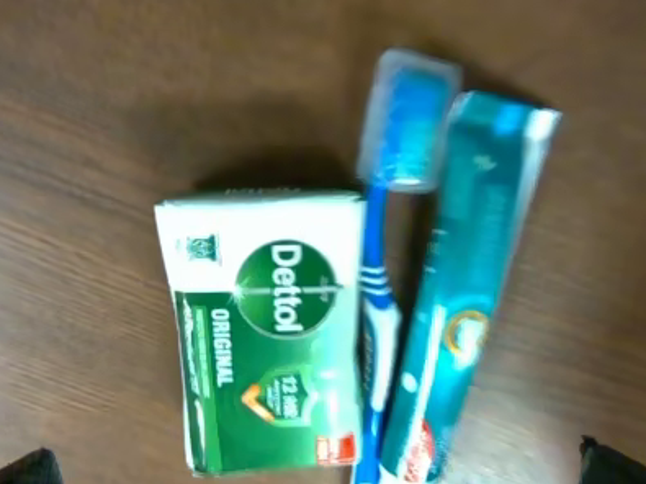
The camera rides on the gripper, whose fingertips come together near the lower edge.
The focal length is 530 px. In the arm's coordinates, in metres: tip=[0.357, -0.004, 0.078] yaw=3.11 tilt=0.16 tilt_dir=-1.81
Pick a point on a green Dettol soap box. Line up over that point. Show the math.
Green Dettol soap box: pixel (260, 247)
Where the gripper would land: (315, 341)
Offset right in the picture ≈ -0.015 m
Offset up in the picture ≈ 0.028 m
Picture right, in the arm's axes = (cos(yaw), sin(yaw)) = (cos(3.11), sin(3.11)) = (-1.000, 0.032)
Picture up, in the arm's axes = (-sin(yaw), cos(yaw)) = (-0.032, -1.000)
Move = offset right × picture right + offset up × picture up = -0.015 × (-1.000, 0.032) + 0.028 × (-0.032, -1.000) = (0.014, -0.028) m
New position = tip + move = (0.357, -0.004) + (0.014, -0.028) = (0.371, -0.032) m
Distance to move = √(0.014² + (-0.028)²) = 0.031 m
Lined up before moving (within 0.02 m)? 0.031 ≥ 0.02, so no
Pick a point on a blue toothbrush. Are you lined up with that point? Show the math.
Blue toothbrush: pixel (416, 80)
Where the gripper would land: (315, 341)
Offset right in the picture ≈ 0.027 m
Offset up in the picture ≈ 0.072 m
Picture right, in the arm's axes = (cos(yaw), sin(yaw)) = (cos(3.11), sin(3.11)) = (-1.000, 0.032)
Picture up, in the arm's axes = (-sin(yaw), cos(yaw)) = (-0.032, -1.000)
Move = offset right × picture right + offset up × picture up = 0.027 × (-1.000, 0.032) + 0.072 × (-0.032, -1.000) = (-0.029, -0.071) m
New position = tip + move = (0.357, -0.004) + (-0.029, -0.071) = (0.328, -0.075) m
Distance to move = √((-0.029)² + (-0.071)²) = 0.077 m
Lined up (within 0.02 m)? 0.077 ≥ 0.02, so no
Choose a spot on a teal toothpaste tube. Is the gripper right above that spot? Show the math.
Teal toothpaste tube: pixel (499, 131)
Where the gripper would land: (315, 341)
Offset right in the picture ≈ 0.052 m
Offset up in the picture ≈ 0.060 m
Picture right, in the arm's axes = (cos(yaw), sin(yaw)) = (cos(3.11), sin(3.11)) = (-1.000, 0.032)
Picture up, in the arm's axes = (-sin(yaw), cos(yaw)) = (-0.032, -1.000)
Move = offset right × picture right + offset up × picture up = 0.052 × (-1.000, 0.032) + 0.060 × (-0.032, -1.000) = (-0.054, -0.058) m
New position = tip + move = (0.357, -0.004) + (-0.054, -0.058) = (0.303, -0.062) m
Distance to move = √((-0.054)² + (-0.058)²) = 0.079 m
Lined up (within 0.02 m)? 0.079 ≥ 0.02, so no
